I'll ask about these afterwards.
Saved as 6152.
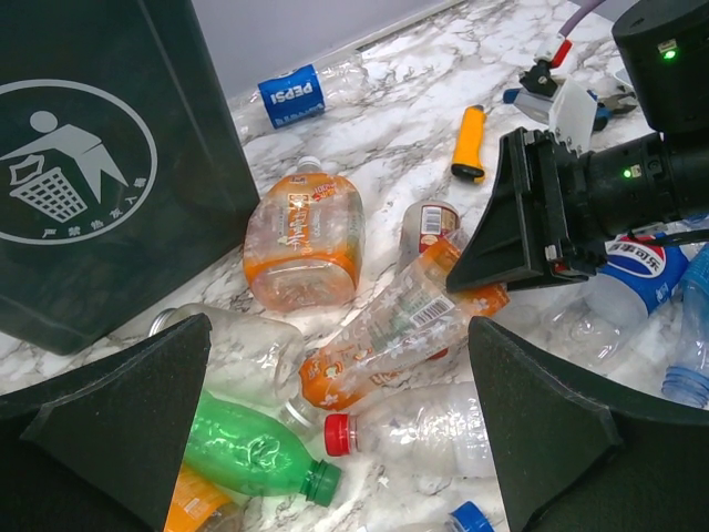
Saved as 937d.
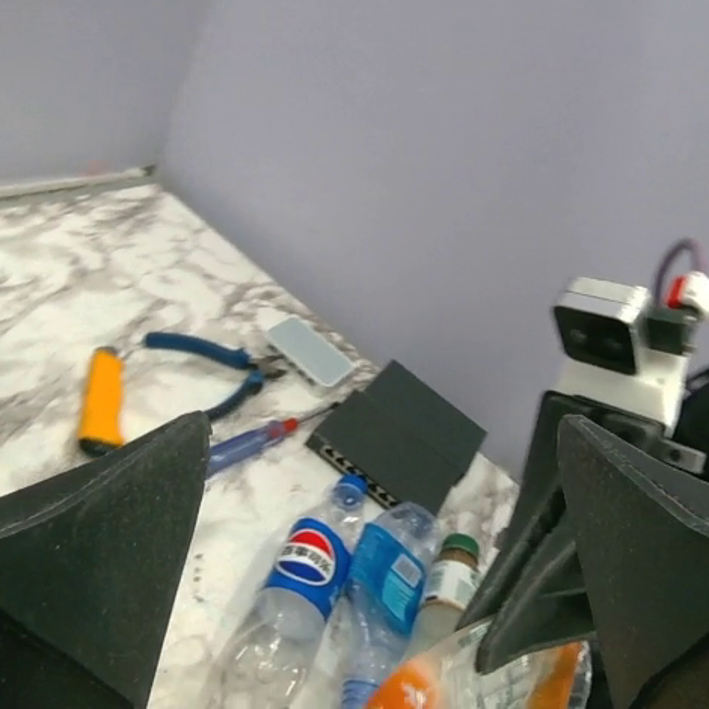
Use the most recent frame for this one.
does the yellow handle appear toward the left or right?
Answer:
Left
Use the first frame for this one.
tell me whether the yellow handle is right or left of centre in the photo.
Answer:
Right
